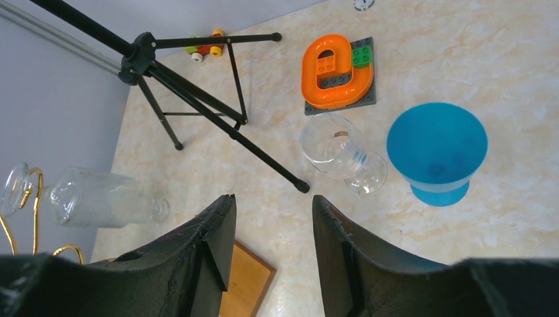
[request] Work out how far the point at (536, 184) is from the camera's viewpoint. Give it in centimeters. Just the number.
[reply] 34.6
[request] What's the length of the vector from the point at (534, 45) to the point at (223, 234)? Give it in centimeters. Just the number.
[reply] 49.5
[request] What's the distance from my viewpoint to the point at (301, 79)? Give it in centimeters. Just the number.
[reply] 53.4
[request] I want to know how far the point at (281, 74) is from the camera. Give it in centimeters. Just the number.
[reply] 59.4
